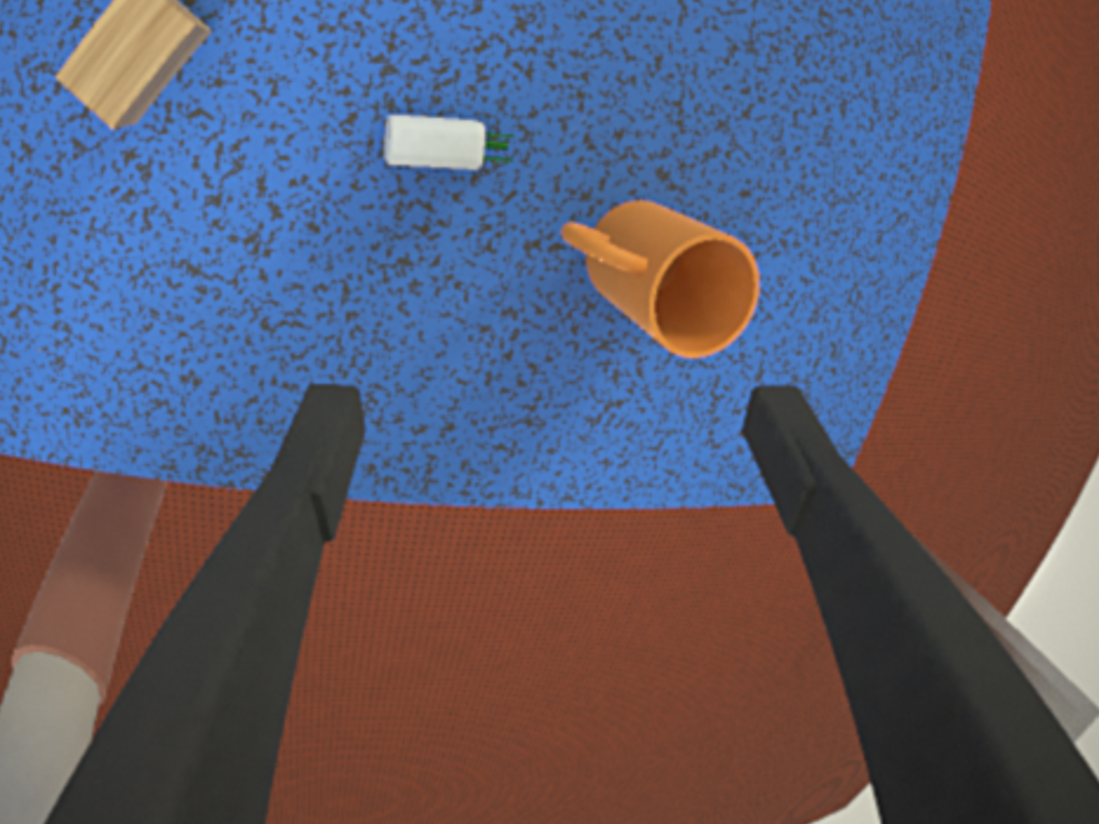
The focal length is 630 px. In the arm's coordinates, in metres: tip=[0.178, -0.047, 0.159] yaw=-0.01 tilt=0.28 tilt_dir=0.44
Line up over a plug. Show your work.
Plug: pixel (438, 142)
Where the gripper would land: (410, 190)
Gap right in the picture: about 0.011 m
Gap up in the picture: about 0.030 m
Picture right, in the arm's axes = (cos(yaw), sin(yaw)) = (cos(-0.01), sin(-0.01)) = (1.000, -0.010)
Picture up, in the arm's axes = (-sin(yaw), cos(yaw)) = (0.010, 1.000)
Move = gap right * picture right + gap up * picture up = 0.011 * (1.000, -0.010) + 0.030 * (0.010, 1.000) = (0.011, 0.030) m
New position = tip + move = (0.178, -0.047) + (0.011, 0.030) = (0.189, -0.017) m
Length of the move = sqrt(0.011^2 + 0.030^2) = 0.032 m
Lined up already (within 0.02 m)? 0.032 >= 0.02, so no
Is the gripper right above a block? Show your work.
Block: pixel (132, 52)
Where the gripper would land: (410, 190)
Gap right in the picture: about -0.138 m
Gap up in the picture: about 0.086 m
Picture right, in the arm's axes = (cos(yaw), sin(yaw)) = (cos(-0.01), sin(-0.01)) = (1.000, -0.010)
Picture up, in the arm's axes = (-sin(yaw), cos(yaw)) = (0.010, 1.000)
Move = gap right * picture right + gap up * picture up = -0.138 * (1.000, -0.010) + 0.086 * (0.010, 1.000) = (-0.137, 0.087) m
New position = tip + move = (0.178, -0.047) + (-0.137, 0.087) = (0.041, 0.040) m
Length of the move = sqrt((-0.137)^2 + 0.087^2) = 0.162 m
Lined up (within 0.02 m)? 0.162 >= 0.02, so no
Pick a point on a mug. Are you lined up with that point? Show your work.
Mug: pixel (688, 290)
Where the gripper would land: (410, 190)
Gap right in the picture: about 0.165 m
Gap up in the picture: about -0.062 m
Picture right, in the arm's axes = (cos(yaw), sin(yaw)) = (cos(-0.01), sin(-0.01)) = (1.000, -0.010)
Picture up, in the arm's axes = (-sin(yaw), cos(yaw)) = (0.010, 1.000)
Move = gap right * picture right + gap up * picture up = 0.165 * (1.000, -0.010) + (-0.062) * (0.010, 1.000) = (0.164, -0.064) m
New position = tip + move = (0.178, -0.047) + (0.164, -0.064) = (0.342, -0.111) m
Length of the move = sqrt(0.164^2 + (-0.064)^2) = 0.176 m
Lined up (within 0.02 m)? 0.176 >= 0.02, so no
